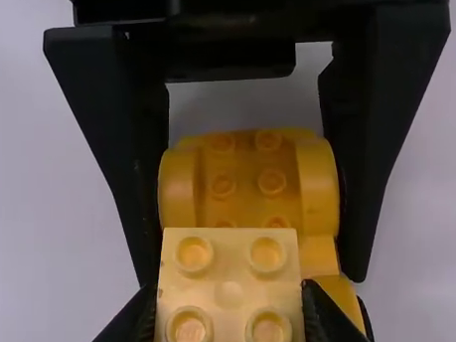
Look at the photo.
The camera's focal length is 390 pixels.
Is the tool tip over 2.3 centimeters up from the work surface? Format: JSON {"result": true}
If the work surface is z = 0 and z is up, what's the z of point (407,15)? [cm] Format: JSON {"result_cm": 7.1}
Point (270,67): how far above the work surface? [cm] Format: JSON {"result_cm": 3.0}
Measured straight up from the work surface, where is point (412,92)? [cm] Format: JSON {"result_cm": 5.6}
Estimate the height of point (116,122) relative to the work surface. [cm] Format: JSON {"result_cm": 5.7}
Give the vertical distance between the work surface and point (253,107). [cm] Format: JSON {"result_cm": 0.0}
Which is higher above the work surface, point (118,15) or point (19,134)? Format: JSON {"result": "point (118,15)"}
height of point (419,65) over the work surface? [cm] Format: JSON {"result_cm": 6.2}
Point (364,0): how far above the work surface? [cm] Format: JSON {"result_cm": 7.3}
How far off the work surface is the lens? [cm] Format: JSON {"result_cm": 13.7}
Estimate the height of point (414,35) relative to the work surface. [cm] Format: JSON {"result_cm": 6.7}
